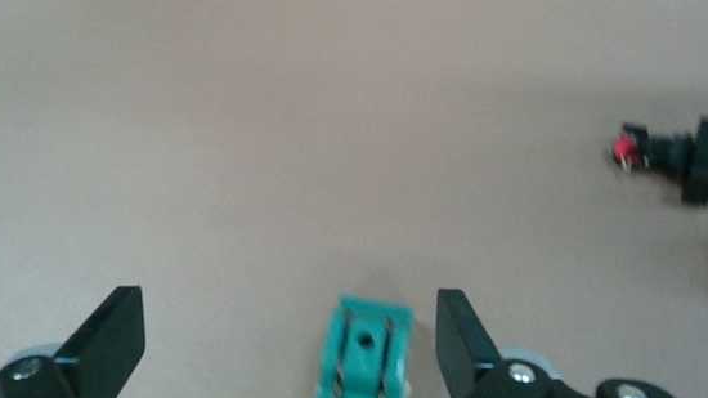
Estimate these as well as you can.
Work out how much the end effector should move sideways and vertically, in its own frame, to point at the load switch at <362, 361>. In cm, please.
right: 3.1 cm, down: 5.9 cm

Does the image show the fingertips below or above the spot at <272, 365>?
above

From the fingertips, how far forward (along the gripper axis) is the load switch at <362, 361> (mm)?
about 75 mm

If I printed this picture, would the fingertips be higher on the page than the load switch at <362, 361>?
yes

